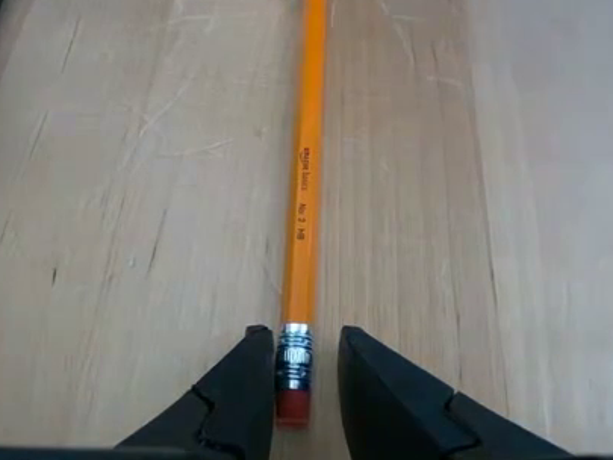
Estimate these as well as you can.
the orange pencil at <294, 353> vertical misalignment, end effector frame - 7 mm up
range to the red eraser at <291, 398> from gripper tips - 19 mm
